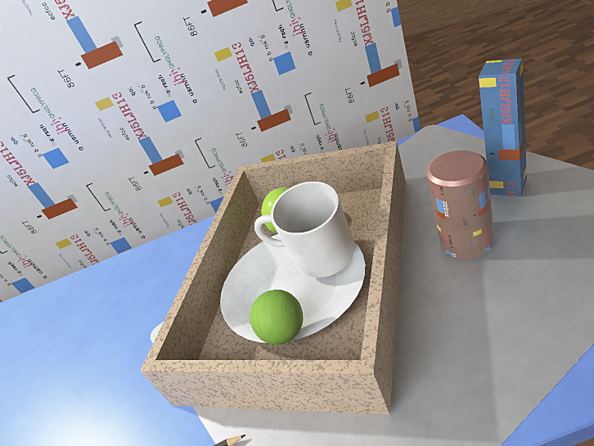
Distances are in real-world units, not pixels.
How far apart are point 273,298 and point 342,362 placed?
0.113m

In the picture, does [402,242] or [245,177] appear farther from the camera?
[245,177]

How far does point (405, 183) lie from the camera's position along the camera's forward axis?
2.469ft

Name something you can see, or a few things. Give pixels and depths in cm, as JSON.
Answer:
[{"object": "box", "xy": [504, 125], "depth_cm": 59.6}, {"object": "mug", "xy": [305, 215], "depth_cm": 66.0}, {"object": "can", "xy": [461, 203], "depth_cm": 54.6}]

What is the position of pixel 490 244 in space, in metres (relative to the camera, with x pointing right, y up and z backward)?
(0.236, -0.026, -0.597)

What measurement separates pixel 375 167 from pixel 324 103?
1.262ft

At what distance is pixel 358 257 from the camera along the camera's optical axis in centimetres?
63.1

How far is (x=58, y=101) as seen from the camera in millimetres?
950

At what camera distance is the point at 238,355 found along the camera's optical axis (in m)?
0.602

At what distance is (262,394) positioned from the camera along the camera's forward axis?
515 mm

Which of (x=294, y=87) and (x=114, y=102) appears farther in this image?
(x=294, y=87)

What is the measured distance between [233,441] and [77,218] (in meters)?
0.768

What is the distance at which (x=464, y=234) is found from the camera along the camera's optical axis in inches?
22.66

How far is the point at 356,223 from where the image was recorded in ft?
2.355

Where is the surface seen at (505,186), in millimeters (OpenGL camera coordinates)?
(279, 49, -656)

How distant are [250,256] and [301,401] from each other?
249mm

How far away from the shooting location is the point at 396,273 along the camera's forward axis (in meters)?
0.602

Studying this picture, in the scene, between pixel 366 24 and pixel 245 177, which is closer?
pixel 245 177
